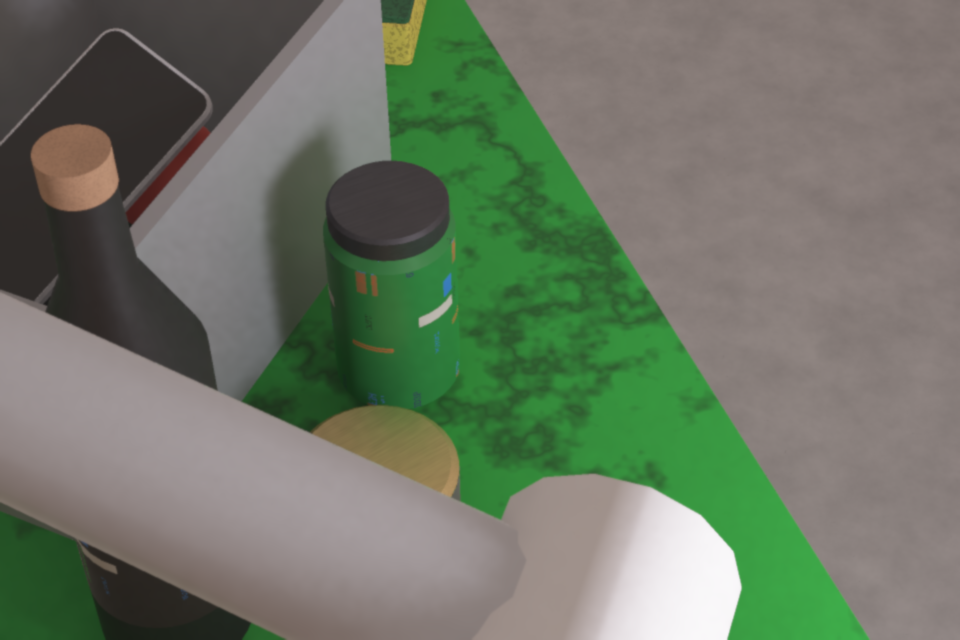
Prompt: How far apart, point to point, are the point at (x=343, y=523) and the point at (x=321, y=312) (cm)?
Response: 52.7 centimetres

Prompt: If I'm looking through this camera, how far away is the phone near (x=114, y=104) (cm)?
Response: 93.3 centimetres

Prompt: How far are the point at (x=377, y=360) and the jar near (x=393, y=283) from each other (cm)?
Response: 5.9 centimetres

